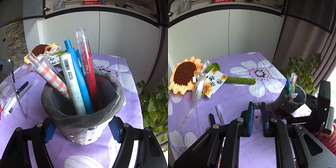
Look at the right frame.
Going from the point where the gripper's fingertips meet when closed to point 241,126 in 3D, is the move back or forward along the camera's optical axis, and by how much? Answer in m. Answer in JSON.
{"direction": "back", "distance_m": 0.056}

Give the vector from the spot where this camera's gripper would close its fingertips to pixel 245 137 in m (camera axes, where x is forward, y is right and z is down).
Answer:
(0.054, -0.031, 0.114)

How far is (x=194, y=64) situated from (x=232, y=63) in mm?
204

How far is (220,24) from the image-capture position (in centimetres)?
42.4

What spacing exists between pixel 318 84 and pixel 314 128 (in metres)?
0.648

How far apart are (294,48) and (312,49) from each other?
0.210 meters

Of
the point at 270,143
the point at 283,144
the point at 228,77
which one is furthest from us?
the point at 228,77

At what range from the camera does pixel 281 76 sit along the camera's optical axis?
36.9 centimetres

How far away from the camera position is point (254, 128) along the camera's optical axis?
0.672ft

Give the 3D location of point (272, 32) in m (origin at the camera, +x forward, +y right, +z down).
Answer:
(0.662, 0.202, -0.521)

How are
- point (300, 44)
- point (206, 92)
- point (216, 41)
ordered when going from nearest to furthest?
1. point (206, 92)
2. point (216, 41)
3. point (300, 44)

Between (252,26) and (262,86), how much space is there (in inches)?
21.44

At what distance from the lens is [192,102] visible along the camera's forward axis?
21.6 centimetres

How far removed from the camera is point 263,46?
756mm

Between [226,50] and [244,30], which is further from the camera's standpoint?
[226,50]

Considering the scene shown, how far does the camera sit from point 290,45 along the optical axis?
0.696 meters

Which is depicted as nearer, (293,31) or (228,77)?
(228,77)

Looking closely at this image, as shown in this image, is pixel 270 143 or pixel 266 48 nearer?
pixel 270 143

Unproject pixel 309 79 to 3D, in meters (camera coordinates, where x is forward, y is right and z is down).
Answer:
(0.533, 0.472, -0.036)

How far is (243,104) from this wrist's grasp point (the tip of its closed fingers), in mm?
137

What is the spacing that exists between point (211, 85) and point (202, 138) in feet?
0.784

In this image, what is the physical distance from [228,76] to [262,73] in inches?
6.34

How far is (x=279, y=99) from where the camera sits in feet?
0.657

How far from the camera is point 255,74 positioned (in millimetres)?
359

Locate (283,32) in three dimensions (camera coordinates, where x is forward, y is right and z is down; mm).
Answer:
(706, 339, -584)

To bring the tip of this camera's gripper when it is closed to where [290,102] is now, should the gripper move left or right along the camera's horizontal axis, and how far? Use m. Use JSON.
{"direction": "right", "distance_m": 0.078}

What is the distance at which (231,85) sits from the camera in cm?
30.4
